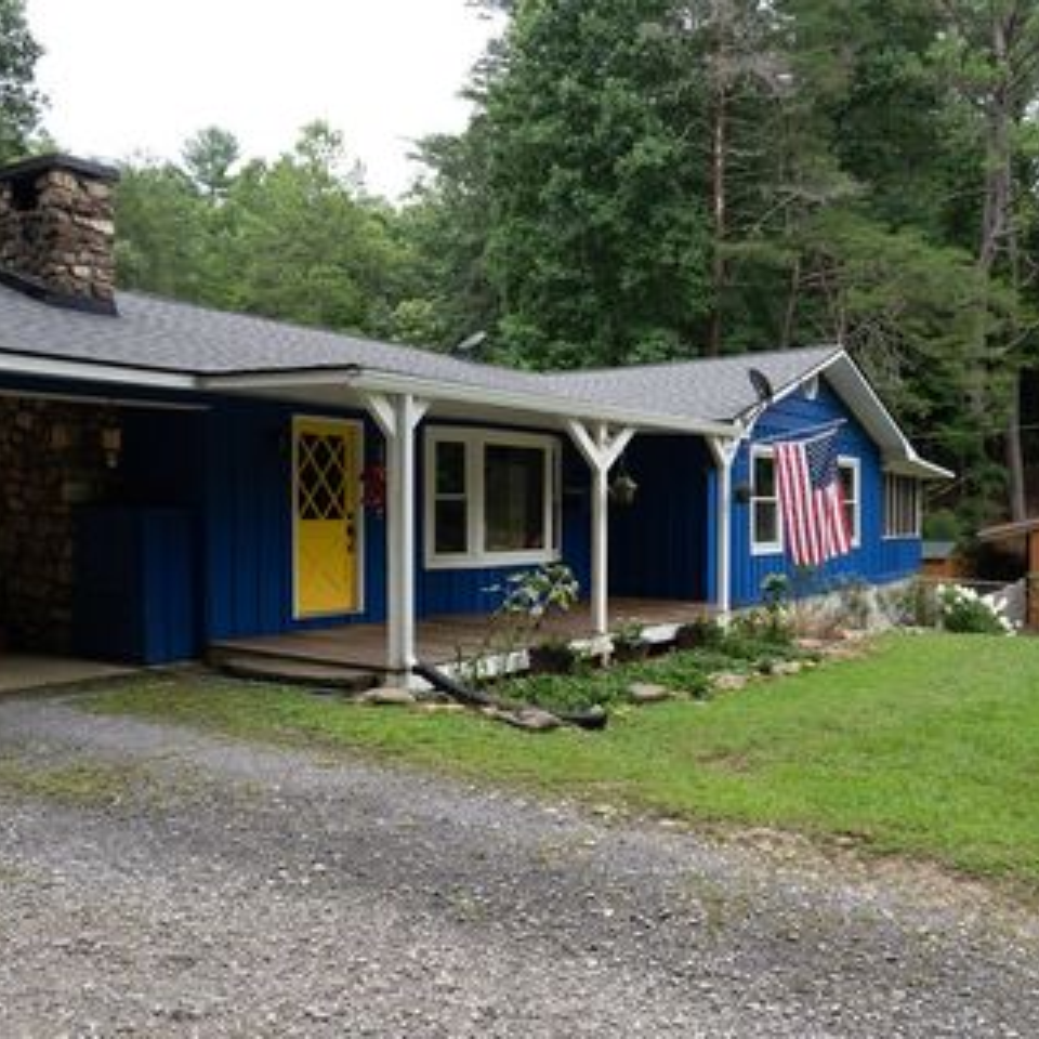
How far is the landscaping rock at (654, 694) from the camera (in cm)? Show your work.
Edges: (626, 692), (675, 692)
Physical span ≈ 36.0 cm
Span in pixels = 675 - 626 = 49 px
Focal length ≈ 1080 px
Distance from the camera = focal length × physical span / span in pixels = 1080 × 36.0 / 49 = 793.5 cm
